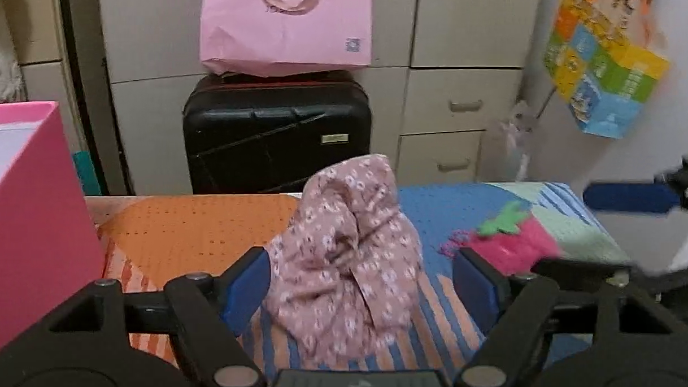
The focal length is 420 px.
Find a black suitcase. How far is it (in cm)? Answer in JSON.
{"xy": [253, 135], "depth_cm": 73.0}
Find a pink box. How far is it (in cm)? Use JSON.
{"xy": [2, 242], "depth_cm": 11.1}
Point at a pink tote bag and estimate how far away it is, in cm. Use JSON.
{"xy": [284, 3], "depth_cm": 72.0}
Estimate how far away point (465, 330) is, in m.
0.212
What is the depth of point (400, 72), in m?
0.989
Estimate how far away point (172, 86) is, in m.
0.862
